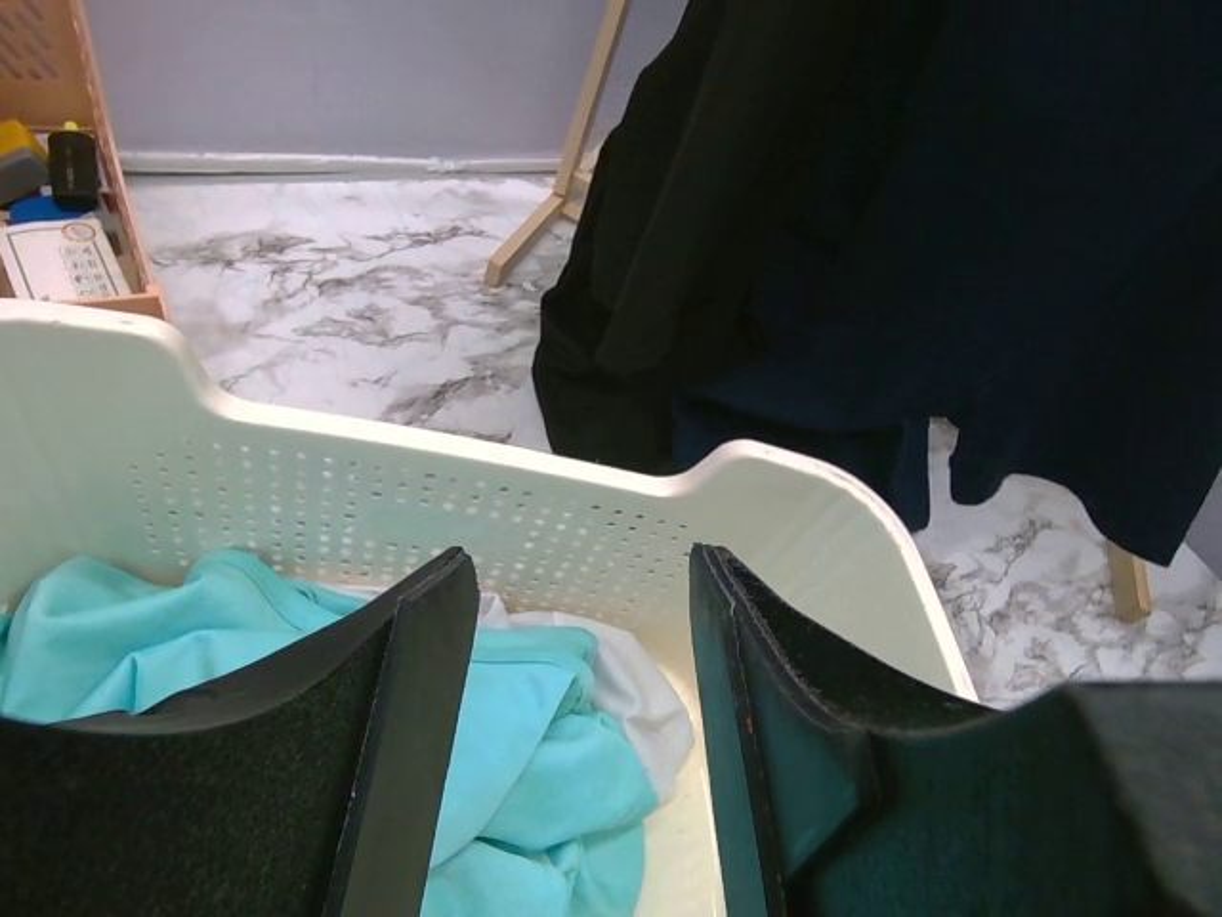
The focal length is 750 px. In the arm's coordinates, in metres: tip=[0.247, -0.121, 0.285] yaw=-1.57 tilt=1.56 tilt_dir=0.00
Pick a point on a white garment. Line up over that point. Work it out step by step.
White garment: pixel (634, 692)
Going straight down, the gripper lands at: (415, 859)
Gap right in the picture ≈ 0.093 m
Gap up in the picture ≈ 0.073 m
Picture right, in the arm's axes = (cos(yaw), sin(yaw)) = (cos(-1.57), sin(-1.57)) = (0.001, -1.000)
Picture up, in the arm's axes = (-sin(yaw), cos(yaw)) = (1.000, 0.001)
Move = gap right × picture right + gap up × picture up = 0.093 × (0.001, -1.000) + 0.073 × (1.000, 0.001) = (0.073, -0.093) m
Target = tip + move = (0.247, -0.121) + (0.073, -0.093) = (0.320, -0.214) m
Distance to move = √(0.073² + (-0.093)²) = 0.118 m
Lined up before moving (within 0.02 m)? 0.118 ≥ 0.02, so no
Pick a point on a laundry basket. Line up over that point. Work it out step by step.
Laundry basket: pixel (142, 469)
Going straight down, the gripper lands at: (415, 859)
Gap right in the picture ≈ -0.136 m
Gap up in the picture ≈ 0.102 m
Picture right, in the arm's axes = (cos(yaw), sin(yaw)) = (cos(-1.57), sin(-1.57)) = (0.001, -1.000)
Picture up, in the arm's axes = (-sin(yaw), cos(yaw)) = (1.000, 0.001)
Move = gap right × picture right + gap up × picture up = -0.136 × (0.001, -1.000) + 0.102 × (1.000, 0.001) = (0.102, 0.136) m
Target = tip + move = (0.247, -0.121) + (0.102, 0.136) = (0.349, 0.015) m
Distance to move = √(0.102² + 0.136²) = 0.170 m
Lined up before moving (within 0.02 m)? 0.170 ≥ 0.02, so no
